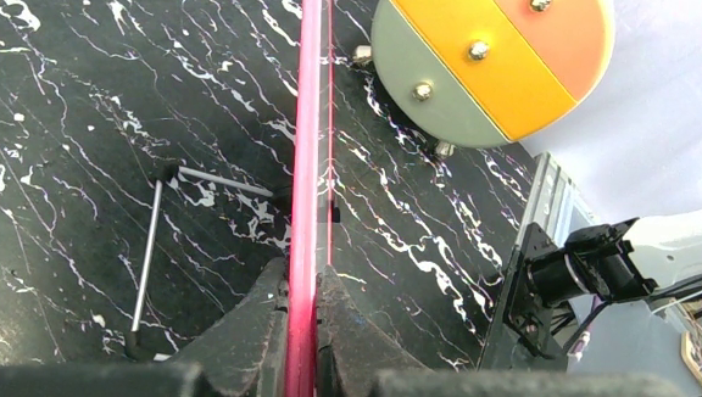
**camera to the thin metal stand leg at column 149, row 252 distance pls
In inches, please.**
14.5 in

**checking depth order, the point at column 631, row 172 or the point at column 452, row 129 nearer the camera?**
The point at column 452, row 129

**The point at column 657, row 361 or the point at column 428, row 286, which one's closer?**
The point at column 428, row 286

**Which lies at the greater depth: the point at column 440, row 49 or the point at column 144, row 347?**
The point at column 440, row 49

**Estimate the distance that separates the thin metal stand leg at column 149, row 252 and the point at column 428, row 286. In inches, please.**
11.9 in

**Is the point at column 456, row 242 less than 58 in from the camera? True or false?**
True

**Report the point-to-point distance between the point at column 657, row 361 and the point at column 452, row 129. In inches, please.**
20.3 in

